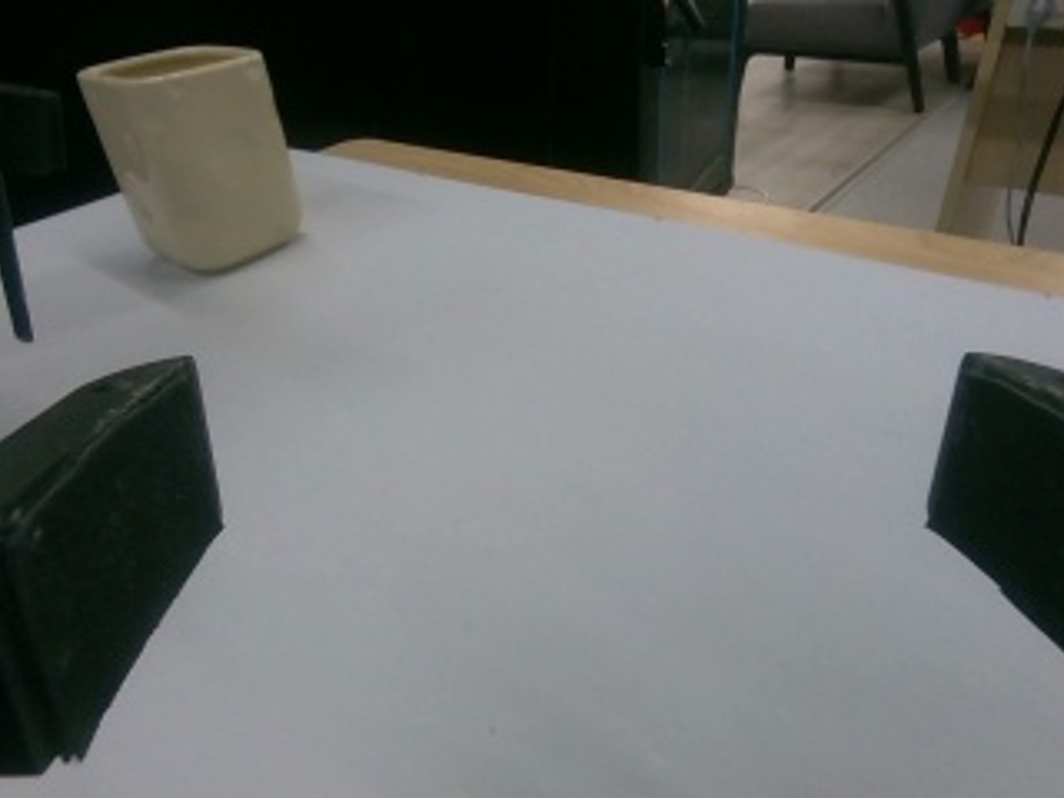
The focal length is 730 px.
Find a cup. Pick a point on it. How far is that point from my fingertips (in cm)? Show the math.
Where the fingertips would meet: pixel (578, 440), depth: about 11.2 cm
Cup: pixel (181, 108), depth: about 36.6 cm
Ahead = object depth - fingertip depth = 36.6 - 11.2 = 25.4 cm
Right of the fingertips: about -18.2 cm
Down from the fingertips: about -15.4 cm
Total distance = sqrt(ahead^2 + right^2 + down^2) = sqrt(25.4^2 + (-18.2)^2 + (-15.4)^2) = 34.8 cm
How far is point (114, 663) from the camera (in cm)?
7.0
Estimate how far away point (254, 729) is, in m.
0.19
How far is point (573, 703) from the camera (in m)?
0.19
